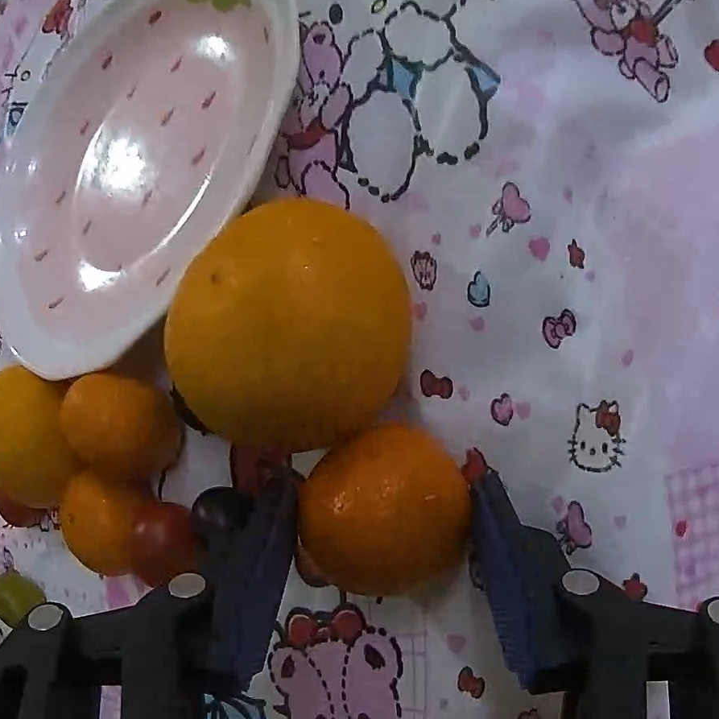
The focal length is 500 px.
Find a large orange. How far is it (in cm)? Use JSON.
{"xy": [287, 322], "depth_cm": 10.1}
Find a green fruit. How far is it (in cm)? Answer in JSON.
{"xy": [14, 596], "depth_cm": 18.1}
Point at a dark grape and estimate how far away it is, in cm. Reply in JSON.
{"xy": [221, 511], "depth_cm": 14.3}
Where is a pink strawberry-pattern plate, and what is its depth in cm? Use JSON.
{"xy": [138, 169], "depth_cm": 19.0}
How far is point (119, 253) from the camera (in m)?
0.188
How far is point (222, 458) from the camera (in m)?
0.159
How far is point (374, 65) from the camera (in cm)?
13.4
